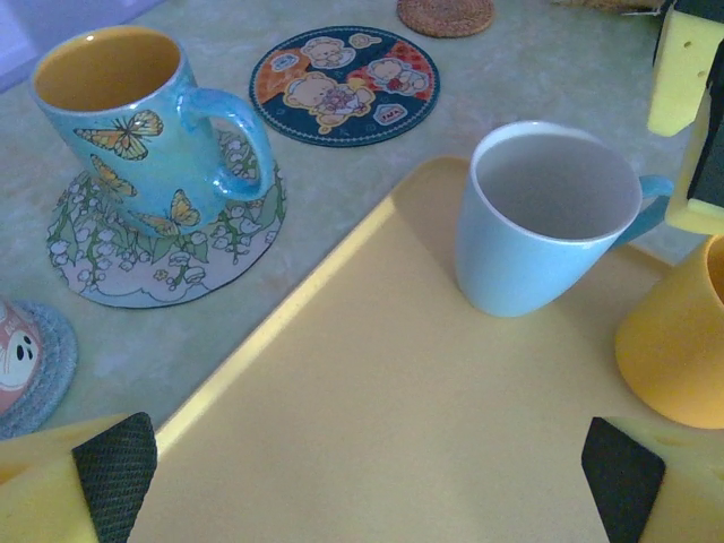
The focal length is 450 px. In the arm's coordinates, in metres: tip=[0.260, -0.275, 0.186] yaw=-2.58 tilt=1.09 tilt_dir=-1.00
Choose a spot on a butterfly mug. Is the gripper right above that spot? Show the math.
Butterfly mug: at (117, 91)
Going straight down, the gripper lands at: (372, 500)
Offset right in the image ~ -0.169 m
Offset up in the image ~ 0.231 m
Image right, in the arm's axes = (cos(yaw), sin(yaw)) = (cos(-2.58), sin(-2.58)) = (-0.846, -0.533)
Image up, in the arm's axes = (-sin(yaw), cos(yaw)) = (0.533, -0.846)
Move = offset right * image right + offset up * image up = -0.169 * (-0.846, -0.533) + 0.231 * (0.533, -0.846) = (0.266, -0.105) m
Target = tip + move = (0.260, -0.275) + (0.266, -0.105) = (0.526, -0.380) m
Length of the move = sqrt(0.266**2 + (-0.105)**2) = 0.286 m
Lined up (within 0.02 m)? 0.286 >= 0.02, so no
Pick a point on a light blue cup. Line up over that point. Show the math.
Light blue cup: at (551, 198)
Going straight down, the gripper lands at: (372, 500)
Offset right in the image ~ 0.107 m
Offset up in the image ~ 0.155 m
Image right, in the arm's axes = (cos(yaw), sin(yaw)) = (cos(-2.58), sin(-2.58)) = (-0.846, -0.533)
Image up, in the arm's axes = (-sin(yaw), cos(yaw)) = (0.533, -0.846)
Move = offset right * image right + offset up * image up = 0.107 * (-0.846, -0.533) + 0.155 * (0.533, -0.846) = (-0.008, -0.188) m
Target = tip + move = (0.260, -0.275) + (-0.008, -0.188) = (0.252, -0.463) m
Length of the move = sqrt((-0.008)**2 + (-0.188)**2) = 0.188 m
Lined up already (within 0.02 m)? 0.188 >= 0.02, so no
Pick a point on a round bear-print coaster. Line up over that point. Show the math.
Round bear-print coaster: at (335, 85)
Going straight down, the gripper lands at: (372, 500)
Offset right in the image ~ -0.036 m
Offset up in the image ~ 0.351 m
Image right, in the arm's axes = (cos(yaw), sin(yaw)) = (cos(-2.58), sin(-2.58)) = (-0.846, -0.533)
Image up, in the arm's axes = (-sin(yaw), cos(yaw)) = (0.533, -0.846)
Move = offset right * image right + offset up * image up = -0.036 * (-0.846, -0.533) + 0.351 * (0.533, -0.846) = (0.218, -0.278) m
Target = tip + move = (0.260, -0.275) + (0.218, -0.278) = (0.478, -0.553) m
Length of the move = sqrt(0.218**2 + (-0.278)**2) = 0.353 m
Lined up already (within 0.02 m)? 0.353 >= 0.02, so no
